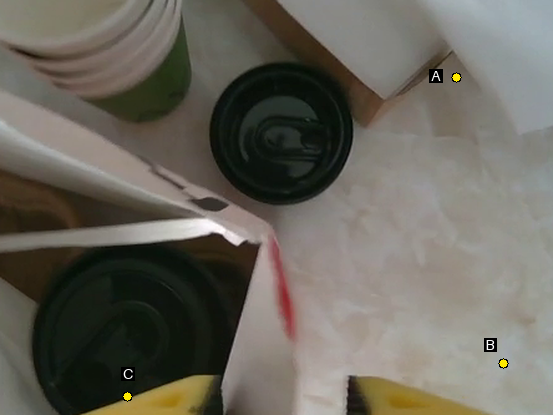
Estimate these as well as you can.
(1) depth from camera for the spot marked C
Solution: 20 cm
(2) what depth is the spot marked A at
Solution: 35 cm
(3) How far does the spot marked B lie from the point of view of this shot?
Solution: 33 cm
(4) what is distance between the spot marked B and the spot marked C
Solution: 25 cm
